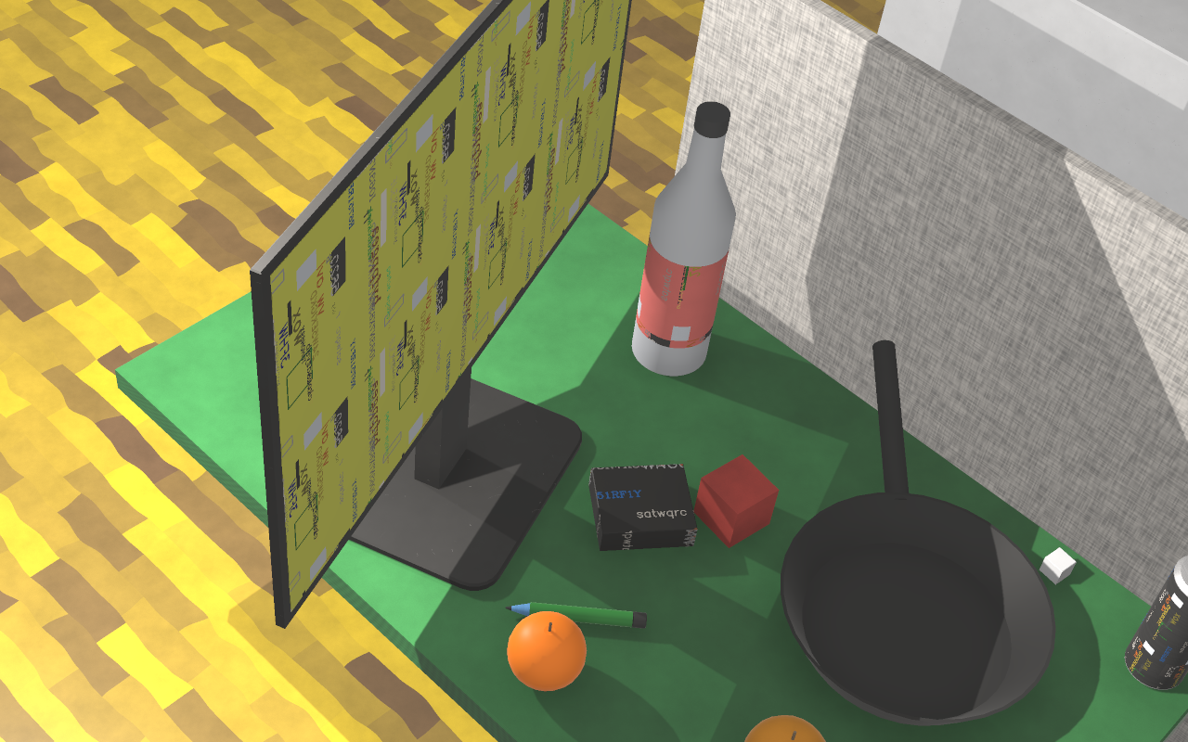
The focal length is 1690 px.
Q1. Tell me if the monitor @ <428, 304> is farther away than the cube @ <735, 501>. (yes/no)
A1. no

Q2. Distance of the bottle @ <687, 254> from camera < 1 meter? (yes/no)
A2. no

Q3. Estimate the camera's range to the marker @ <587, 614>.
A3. 1.45 meters

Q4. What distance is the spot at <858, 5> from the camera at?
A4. 3.71 meters

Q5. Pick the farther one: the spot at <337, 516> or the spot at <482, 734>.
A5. the spot at <482, 734>

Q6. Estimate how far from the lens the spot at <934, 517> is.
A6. 1.54 meters

